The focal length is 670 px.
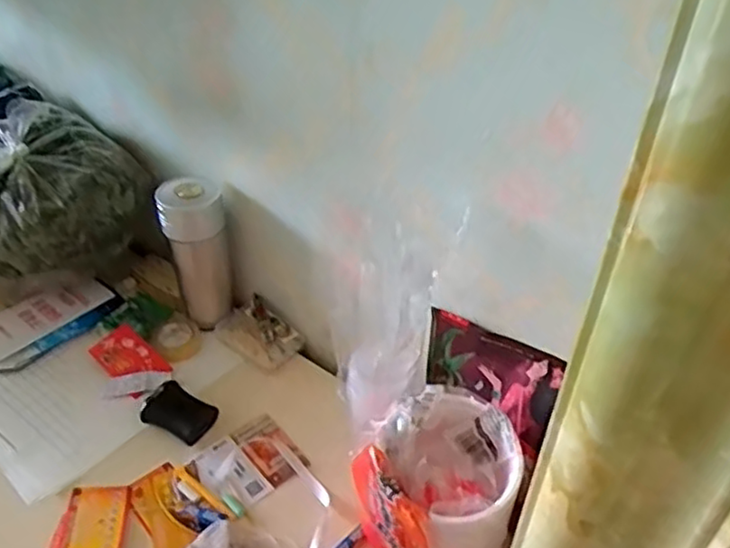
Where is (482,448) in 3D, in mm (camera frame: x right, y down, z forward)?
(101, 148, 570)

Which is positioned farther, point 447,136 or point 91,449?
point 91,449

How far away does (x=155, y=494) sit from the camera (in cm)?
65.8

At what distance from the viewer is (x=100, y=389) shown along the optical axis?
0.751m

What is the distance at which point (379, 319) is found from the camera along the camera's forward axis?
58.1 cm

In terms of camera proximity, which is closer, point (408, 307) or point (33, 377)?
point (408, 307)

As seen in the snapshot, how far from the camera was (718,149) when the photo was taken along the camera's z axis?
0.655 feet

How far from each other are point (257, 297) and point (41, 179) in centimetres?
28.1

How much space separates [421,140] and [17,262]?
49.2 centimetres

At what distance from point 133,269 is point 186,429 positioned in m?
0.276

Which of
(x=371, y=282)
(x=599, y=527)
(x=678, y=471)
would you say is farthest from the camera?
(x=371, y=282)

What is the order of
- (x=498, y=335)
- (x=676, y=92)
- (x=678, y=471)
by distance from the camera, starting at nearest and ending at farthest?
(x=676, y=92) < (x=678, y=471) < (x=498, y=335)

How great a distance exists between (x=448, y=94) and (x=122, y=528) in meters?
0.489

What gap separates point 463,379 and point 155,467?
0.326 metres

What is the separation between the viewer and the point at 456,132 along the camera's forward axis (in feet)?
1.740

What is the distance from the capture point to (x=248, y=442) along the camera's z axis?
0.703 metres

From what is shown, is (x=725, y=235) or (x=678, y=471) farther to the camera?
(x=678, y=471)

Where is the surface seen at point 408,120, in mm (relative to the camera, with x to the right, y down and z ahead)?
(37, -129, 561)

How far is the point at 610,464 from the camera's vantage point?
0.967 ft

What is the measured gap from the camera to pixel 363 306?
582 mm

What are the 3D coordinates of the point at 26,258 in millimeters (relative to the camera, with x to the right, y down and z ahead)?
(-380, -18, 753)

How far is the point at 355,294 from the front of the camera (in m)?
0.576

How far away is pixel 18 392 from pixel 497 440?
52.6 cm
